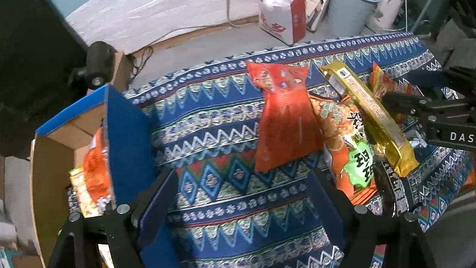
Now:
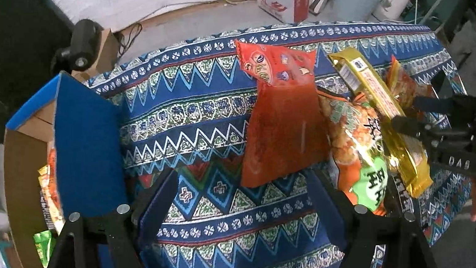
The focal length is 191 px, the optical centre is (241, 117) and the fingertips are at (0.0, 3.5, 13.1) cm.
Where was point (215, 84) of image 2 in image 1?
[231, 95]
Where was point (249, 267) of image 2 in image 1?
[264, 241]
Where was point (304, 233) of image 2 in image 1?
[308, 211]
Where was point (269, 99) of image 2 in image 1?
[273, 104]
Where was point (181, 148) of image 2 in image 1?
[207, 144]
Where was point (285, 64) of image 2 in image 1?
[284, 77]
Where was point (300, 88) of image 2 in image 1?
[296, 94]
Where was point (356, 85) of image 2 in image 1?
[342, 90]
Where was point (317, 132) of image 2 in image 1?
[312, 127]
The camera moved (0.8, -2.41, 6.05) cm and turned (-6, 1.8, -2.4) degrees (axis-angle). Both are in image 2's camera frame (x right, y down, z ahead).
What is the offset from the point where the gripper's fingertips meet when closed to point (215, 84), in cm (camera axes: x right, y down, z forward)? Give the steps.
Same point in image 1: (231, 95)
Lens distortion: small
Corrected for the turn = (231, 95) rotated by (6, -1.8, 2.4) degrees = (226, 74)
Shift in x = 226 - 215 = 11 px
Pixels from centre = 226 - 241 = -15 px
Depth = (focal length * move right - pixels from centre * move ahead) / shift = (191 * 0.8 - (-15) * 6.05) / 11 = (152.8 - (-90.75)) / 11 = 243.55 / 11 = 22.1 cm
Right of the camera ≈ -3.1 cm
Down from the camera ≈ -4.0 cm
From the fingertips = (right, down, depth) - fingertips = (-3.1, -4.0, 22.1) - (0.0, 3.5, 13.1) = (-3.1, -7.5, 9.0) cm
Would the fingertips close on that exact spot? no
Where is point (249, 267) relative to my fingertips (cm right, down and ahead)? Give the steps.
Same point in image 1: (264, 241)
Lens distortion: too large to triangulate
Depth ≈ 15.7 cm
Right of the camera ≈ 0.8 cm
Down from the camera ≈ 15.9 cm
From the fingertips = (right, down, depth) - fingertips = (0.8, 15.9, 15.7) - (0.0, 3.5, 13.1) = (0.8, 12.4, 2.6) cm
Would the fingertips close on that exact spot? no
